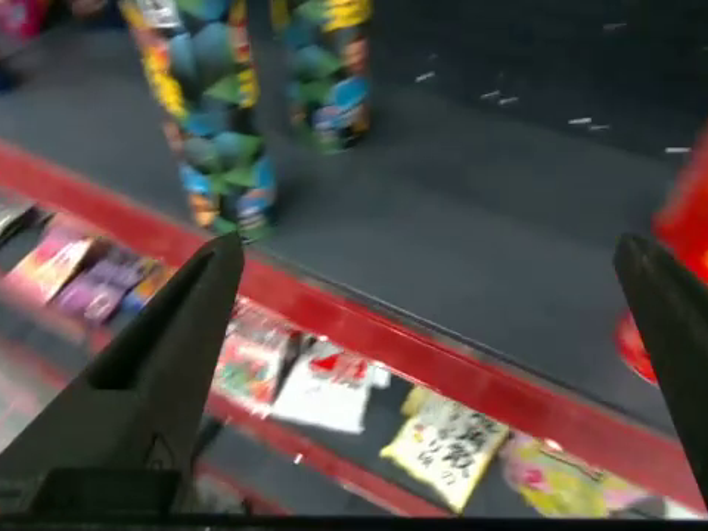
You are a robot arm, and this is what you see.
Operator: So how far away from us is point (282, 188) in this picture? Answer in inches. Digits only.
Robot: 17.1
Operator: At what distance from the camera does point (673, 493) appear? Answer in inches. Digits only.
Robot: 11.5
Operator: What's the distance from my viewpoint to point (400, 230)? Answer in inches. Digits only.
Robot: 15.7
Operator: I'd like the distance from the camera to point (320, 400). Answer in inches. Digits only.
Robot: 28.7
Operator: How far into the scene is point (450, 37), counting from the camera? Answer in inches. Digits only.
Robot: 19.4
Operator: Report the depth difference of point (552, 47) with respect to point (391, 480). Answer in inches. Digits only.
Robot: -8.8
